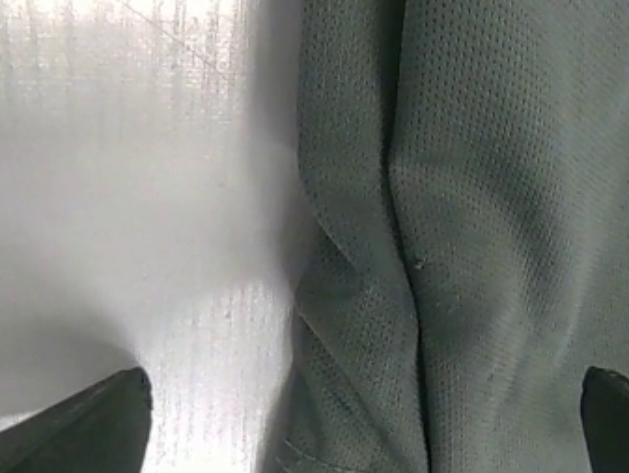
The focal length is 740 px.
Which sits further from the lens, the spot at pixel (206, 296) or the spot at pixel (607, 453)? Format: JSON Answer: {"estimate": "spot at pixel (206, 296)"}
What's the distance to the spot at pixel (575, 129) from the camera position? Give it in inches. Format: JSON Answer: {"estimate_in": 6.2}
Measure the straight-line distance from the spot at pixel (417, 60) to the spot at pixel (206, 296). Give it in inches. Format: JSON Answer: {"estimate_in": 2.5}
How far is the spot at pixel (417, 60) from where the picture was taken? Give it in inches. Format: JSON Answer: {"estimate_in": 5.5}
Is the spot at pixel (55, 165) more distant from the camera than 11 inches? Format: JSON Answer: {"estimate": false}
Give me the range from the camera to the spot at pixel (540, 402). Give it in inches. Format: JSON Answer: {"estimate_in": 7.7}
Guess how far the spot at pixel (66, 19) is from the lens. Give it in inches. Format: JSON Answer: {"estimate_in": 4.9}
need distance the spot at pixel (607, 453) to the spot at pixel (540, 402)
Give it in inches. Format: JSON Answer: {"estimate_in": 2.7}
